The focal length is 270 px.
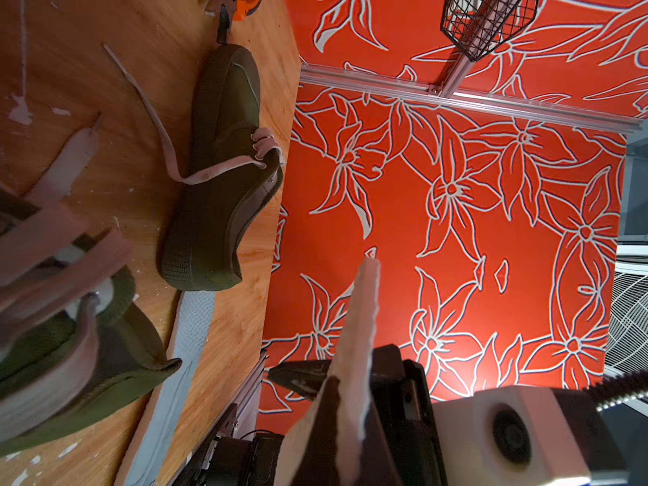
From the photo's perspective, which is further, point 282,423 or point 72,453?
point 282,423

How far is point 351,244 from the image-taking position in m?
0.76

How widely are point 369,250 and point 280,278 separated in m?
0.26

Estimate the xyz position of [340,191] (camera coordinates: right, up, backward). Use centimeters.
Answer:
(5.1, 13.7, -76.4)

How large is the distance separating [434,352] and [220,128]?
73.0cm

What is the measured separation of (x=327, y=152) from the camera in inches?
30.21

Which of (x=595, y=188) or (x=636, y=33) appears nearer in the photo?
(x=636, y=33)

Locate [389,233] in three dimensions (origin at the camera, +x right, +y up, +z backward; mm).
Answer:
(189, 27, -750)

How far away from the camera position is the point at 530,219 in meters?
0.71

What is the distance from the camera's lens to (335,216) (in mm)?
766

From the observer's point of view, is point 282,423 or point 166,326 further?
point 282,423

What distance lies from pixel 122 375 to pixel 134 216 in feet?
0.39

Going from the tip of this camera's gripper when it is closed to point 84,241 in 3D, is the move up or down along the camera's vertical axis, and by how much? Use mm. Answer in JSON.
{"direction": "up", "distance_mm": 49}

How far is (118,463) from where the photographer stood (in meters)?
0.27

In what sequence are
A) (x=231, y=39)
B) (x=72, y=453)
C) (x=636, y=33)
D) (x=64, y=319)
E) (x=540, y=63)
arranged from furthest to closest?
(x=540, y=63), (x=636, y=33), (x=231, y=39), (x=72, y=453), (x=64, y=319)

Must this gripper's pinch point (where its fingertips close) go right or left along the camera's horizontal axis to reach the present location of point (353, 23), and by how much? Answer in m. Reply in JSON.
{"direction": "right", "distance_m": 0.058}

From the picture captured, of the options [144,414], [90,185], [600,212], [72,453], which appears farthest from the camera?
[600,212]

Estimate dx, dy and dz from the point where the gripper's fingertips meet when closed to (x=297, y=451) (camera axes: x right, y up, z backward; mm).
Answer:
(-21, -55, -52)

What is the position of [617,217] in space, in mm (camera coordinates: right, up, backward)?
(814, 66, -685)

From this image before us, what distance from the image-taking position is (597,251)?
69.1cm

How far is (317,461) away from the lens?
0.207 ft

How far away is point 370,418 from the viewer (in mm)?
74

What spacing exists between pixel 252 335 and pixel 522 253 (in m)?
0.73

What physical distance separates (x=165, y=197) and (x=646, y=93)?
1.01 metres

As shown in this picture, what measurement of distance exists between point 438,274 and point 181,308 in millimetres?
636

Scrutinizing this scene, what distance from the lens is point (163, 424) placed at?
1.008 ft

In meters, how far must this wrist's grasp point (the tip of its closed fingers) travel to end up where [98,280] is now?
0.09
